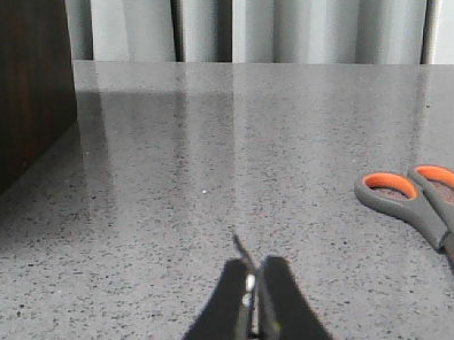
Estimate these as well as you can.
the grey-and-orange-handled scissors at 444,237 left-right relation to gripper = Right
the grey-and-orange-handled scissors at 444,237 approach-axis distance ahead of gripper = 0.178 metres
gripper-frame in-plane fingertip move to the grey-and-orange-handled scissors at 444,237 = Right 0.105 metres / down 0.089 metres
